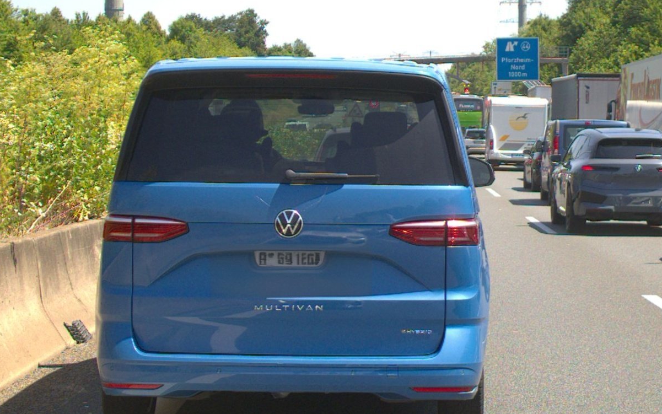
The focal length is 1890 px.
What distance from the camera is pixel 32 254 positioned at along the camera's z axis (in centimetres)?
1231

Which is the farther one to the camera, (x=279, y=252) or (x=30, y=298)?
(x=30, y=298)

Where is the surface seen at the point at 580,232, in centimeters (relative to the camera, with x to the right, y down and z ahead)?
(395, 40, 2982)

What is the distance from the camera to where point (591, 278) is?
801 inches

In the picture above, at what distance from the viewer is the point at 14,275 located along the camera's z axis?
11695 mm

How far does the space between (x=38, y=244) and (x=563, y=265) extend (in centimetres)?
1062

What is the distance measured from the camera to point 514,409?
1058 cm

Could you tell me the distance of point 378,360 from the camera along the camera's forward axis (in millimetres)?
8573

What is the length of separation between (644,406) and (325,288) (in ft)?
9.64

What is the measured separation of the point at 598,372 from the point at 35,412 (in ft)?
12.6

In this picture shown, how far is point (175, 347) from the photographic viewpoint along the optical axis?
863 cm

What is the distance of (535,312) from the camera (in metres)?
16.3

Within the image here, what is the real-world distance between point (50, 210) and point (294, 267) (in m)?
3.98

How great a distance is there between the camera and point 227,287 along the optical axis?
28.3 feet

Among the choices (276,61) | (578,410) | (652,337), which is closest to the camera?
(276,61)

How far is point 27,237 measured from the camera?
13.1 m

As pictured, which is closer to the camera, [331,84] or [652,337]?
[331,84]

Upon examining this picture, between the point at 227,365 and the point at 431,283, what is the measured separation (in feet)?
3.28

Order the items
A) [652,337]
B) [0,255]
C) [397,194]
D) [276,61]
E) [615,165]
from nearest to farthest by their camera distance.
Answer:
1. [397,194]
2. [276,61]
3. [0,255]
4. [652,337]
5. [615,165]

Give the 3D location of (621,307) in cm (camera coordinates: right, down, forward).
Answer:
(261, 90, 1692)

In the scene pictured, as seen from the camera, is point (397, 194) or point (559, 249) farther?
point (559, 249)

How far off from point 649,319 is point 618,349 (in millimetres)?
2232

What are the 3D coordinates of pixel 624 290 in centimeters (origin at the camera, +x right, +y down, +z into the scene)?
(295, 83, 1892)
